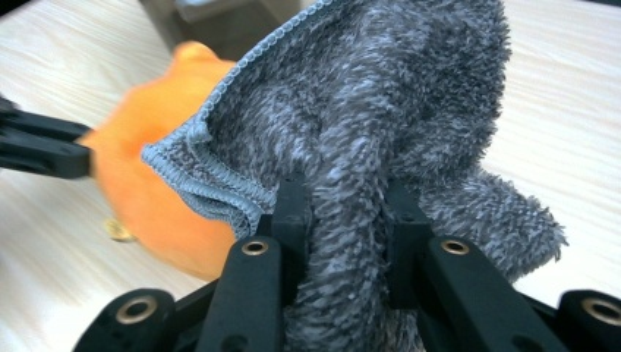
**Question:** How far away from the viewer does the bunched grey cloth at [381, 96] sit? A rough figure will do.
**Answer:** 9 centimeters.

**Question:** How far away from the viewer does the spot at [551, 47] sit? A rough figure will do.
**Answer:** 32 centimeters.

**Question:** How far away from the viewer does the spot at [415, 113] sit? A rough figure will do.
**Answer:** 11 centimeters.

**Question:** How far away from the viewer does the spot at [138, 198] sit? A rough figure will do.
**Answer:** 16 centimeters.

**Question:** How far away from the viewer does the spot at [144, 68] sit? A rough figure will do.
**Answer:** 36 centimeters.

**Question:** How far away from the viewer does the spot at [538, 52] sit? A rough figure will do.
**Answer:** 32 centimeters.

